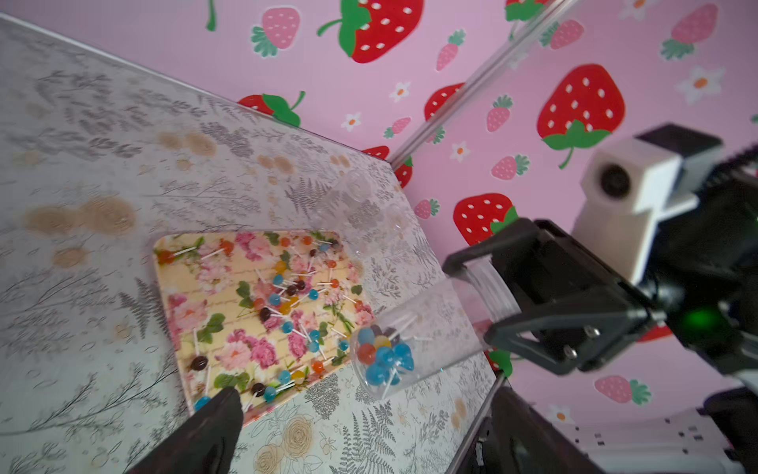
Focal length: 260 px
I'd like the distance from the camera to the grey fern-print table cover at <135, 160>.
~33.1 centimetres.
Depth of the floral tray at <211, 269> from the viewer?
~32.9 centimetres.
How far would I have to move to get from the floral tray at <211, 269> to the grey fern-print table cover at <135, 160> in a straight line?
~16.0 centimetres.
